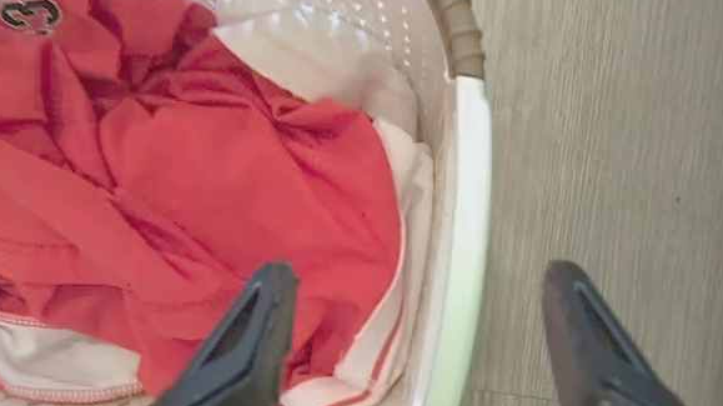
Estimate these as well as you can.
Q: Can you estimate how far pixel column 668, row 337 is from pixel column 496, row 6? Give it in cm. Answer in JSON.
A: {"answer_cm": 19.2}
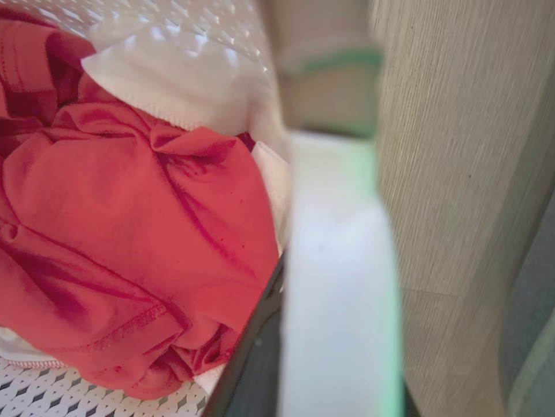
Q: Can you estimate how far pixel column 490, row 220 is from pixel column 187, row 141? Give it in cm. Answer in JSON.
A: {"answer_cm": 24.7}
